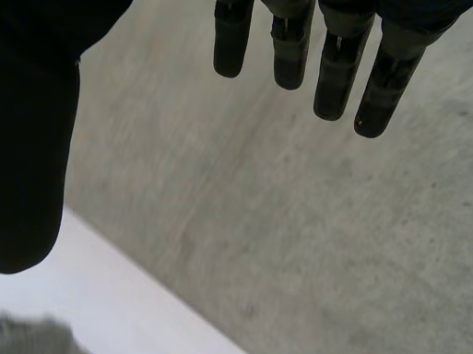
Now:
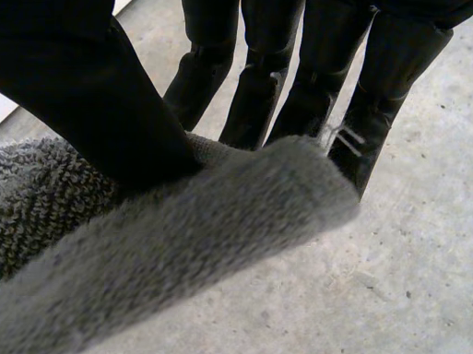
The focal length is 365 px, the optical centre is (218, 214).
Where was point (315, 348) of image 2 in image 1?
[404, 187]
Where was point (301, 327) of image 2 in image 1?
[386, 169]
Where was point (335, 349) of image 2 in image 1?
[425, 185]
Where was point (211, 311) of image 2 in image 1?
[290, 168]
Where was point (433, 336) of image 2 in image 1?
out of view
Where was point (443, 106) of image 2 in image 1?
out of view
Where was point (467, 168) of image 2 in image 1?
out of view
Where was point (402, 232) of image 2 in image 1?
out of view
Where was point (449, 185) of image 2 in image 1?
out of view
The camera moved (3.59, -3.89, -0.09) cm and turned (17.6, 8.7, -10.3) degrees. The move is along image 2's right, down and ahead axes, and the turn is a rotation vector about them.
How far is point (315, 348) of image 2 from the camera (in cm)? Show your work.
Match in image 1: (404, 187)
Lens distortion: small
Corrected for the turn = (404, 187) rotated by (-17.6, -8.7, 10.3) degrees = (336, 327)
Shift in x = 336 − 315 = 21 px
Pixels from centre = 336 − 218 = 118 px
Depth = (focal length × move right − pixels from centre × move ahead) ÷ shift = (365 × 3.59 − 118 × (-0.09)) ÷ 21 = (1310.35 − (-10.62)) ÷ 21 = 1320.97 ÷ 21 = 62.9 cm
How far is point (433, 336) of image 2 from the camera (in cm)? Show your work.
Match in image 1: out of view, so can't triangulate
Estimated depth ≈ 60.6 cm
